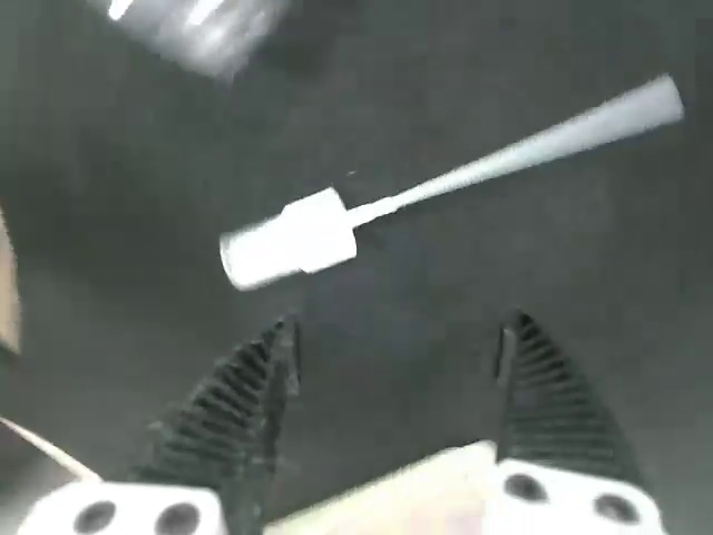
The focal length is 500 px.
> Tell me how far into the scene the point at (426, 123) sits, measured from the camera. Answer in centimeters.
15.7
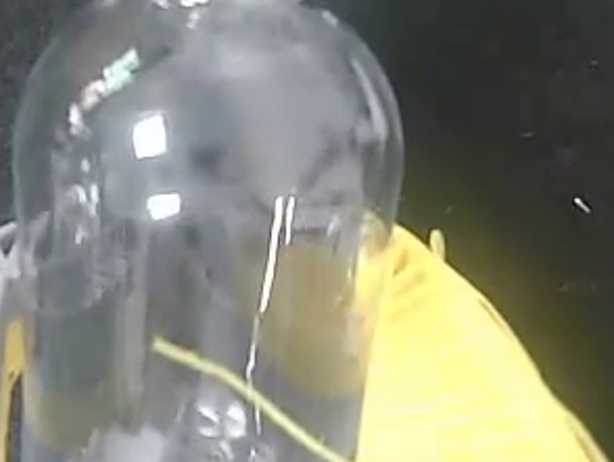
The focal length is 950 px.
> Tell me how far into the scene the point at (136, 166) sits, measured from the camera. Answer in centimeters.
9.9
